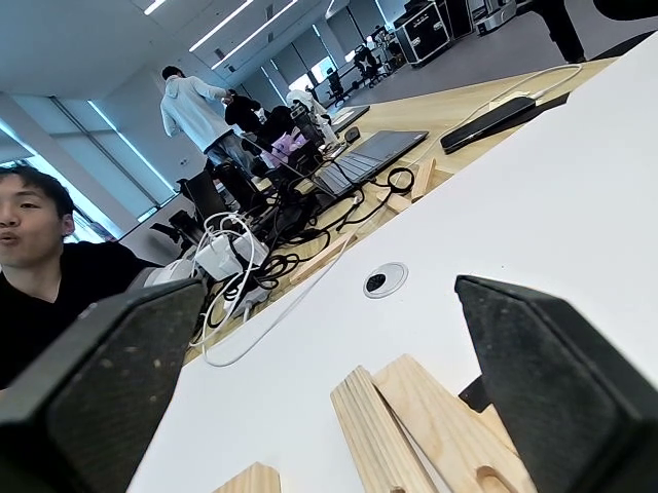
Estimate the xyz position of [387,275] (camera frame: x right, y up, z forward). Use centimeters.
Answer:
(6.8, -1.3, 36.2)

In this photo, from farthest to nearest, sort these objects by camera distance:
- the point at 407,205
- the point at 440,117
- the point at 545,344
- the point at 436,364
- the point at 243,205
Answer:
the point at 243,205, the point at 440,117, the point at 407,205, the point at 436,364, the point at 545,344

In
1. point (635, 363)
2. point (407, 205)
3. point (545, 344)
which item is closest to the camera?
point (545, 344)

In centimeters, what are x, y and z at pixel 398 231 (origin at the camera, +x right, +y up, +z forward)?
(9.4, 4.5, 42.2)

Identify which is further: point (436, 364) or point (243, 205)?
point (243, 205)

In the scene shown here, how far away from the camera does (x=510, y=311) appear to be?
72 millimetres

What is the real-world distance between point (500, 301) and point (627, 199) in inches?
10.77

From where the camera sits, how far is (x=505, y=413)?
76mm

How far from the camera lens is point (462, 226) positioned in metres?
0.35

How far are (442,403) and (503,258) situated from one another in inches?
6.04

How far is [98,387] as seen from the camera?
5.7 cm

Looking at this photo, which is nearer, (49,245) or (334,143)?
(49,245)

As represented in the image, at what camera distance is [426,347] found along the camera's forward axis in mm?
258

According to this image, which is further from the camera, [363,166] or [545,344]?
[363,166]

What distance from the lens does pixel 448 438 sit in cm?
17.8

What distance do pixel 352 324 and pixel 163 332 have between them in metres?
0.27

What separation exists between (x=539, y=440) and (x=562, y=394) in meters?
0.01

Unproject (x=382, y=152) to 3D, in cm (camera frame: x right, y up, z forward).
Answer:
(13.0, 26.9, 74.5)

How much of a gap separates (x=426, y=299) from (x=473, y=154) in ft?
1.02

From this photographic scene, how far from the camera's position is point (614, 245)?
0.23 metres

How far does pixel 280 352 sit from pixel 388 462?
20.9 cm

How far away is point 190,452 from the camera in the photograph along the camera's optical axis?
13.02 inches

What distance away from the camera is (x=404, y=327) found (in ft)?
0.95
